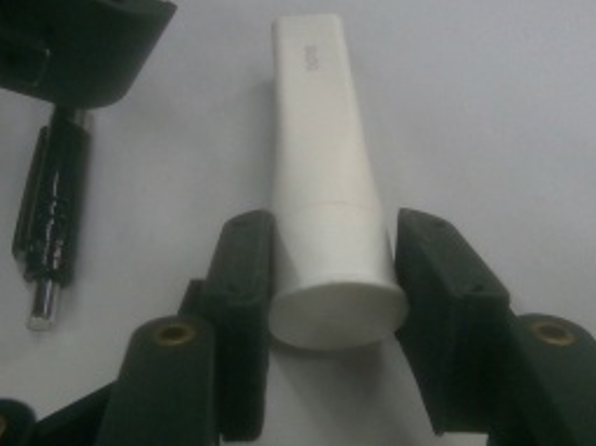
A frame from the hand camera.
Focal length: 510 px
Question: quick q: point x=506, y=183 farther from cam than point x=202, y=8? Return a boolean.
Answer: False

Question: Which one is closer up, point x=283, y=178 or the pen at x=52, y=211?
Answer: Point x=283, y=178

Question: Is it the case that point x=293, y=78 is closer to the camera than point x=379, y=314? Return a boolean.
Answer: False

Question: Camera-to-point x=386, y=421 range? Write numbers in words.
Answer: One hundred four millimetres

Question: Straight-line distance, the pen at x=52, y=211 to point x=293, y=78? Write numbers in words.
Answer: Sixty-five millimetres

